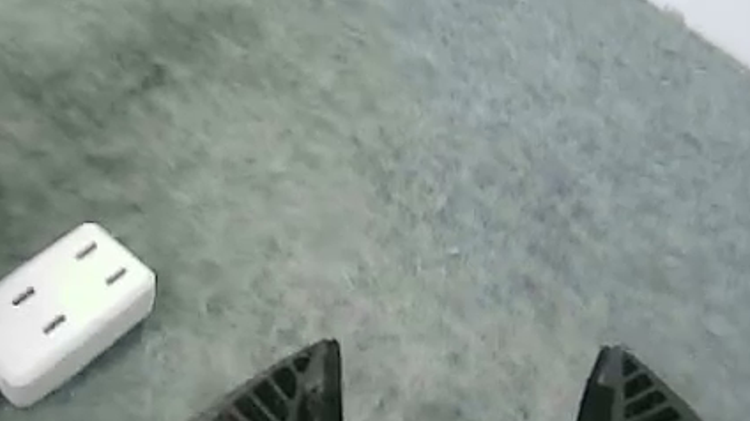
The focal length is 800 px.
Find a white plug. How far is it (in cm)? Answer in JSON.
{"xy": [82, 292], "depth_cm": 22.3}
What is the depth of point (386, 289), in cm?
28.1
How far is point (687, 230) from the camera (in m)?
0.352
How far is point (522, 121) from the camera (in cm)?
35.2
